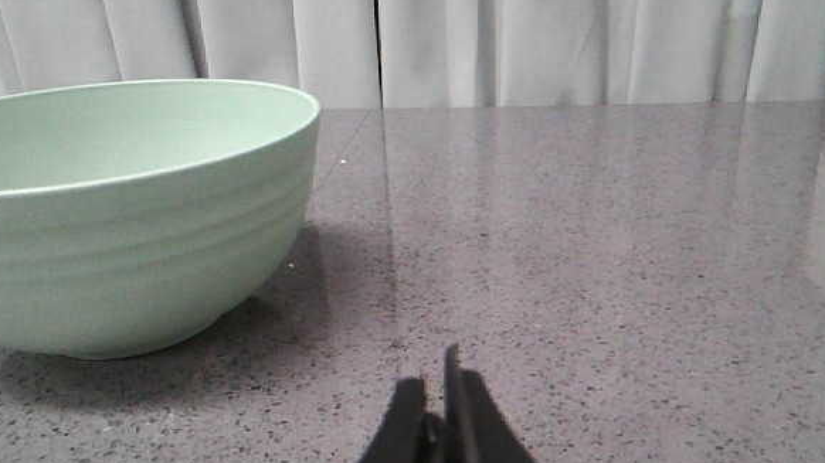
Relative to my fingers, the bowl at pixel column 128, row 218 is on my left.
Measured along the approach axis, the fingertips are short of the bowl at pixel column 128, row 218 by 12.3 cm.
